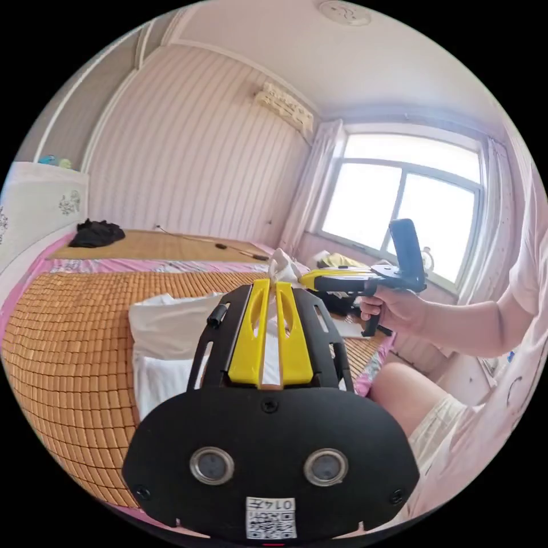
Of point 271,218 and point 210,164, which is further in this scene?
point 271,218

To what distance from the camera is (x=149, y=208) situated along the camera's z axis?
1.197 meters

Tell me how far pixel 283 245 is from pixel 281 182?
0.890m

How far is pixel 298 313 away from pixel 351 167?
2.460 metres

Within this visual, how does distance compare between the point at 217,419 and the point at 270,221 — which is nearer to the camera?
the point at 217,419

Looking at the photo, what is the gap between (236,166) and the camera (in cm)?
153.7

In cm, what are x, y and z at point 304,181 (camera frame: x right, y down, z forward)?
(40.0, -136.5, 199.3)

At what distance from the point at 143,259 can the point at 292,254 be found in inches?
70.54

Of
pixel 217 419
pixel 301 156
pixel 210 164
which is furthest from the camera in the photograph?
pixel 301 156

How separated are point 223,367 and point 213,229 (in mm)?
1922

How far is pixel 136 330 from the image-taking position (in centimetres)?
30.7

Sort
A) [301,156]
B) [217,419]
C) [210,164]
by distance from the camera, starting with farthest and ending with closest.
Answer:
[301,156]
[210,164]
[217,419]

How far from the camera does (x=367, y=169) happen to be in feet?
5.137

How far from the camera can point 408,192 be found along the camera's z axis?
123.9 cm

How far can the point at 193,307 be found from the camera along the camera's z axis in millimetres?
491

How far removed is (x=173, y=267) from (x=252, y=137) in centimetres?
176.0

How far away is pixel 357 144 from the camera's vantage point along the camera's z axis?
1606mm

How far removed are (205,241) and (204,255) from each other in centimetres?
43.2

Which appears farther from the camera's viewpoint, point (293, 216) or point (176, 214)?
point (293, 216)

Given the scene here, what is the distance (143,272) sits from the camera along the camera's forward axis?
592 mm

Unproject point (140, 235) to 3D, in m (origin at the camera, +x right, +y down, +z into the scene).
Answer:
(-1.163, -0.374, 1.050)

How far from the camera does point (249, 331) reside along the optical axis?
0.079 metres

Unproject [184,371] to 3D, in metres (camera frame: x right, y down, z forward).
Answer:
(-0.194, 0.196, 0.274)
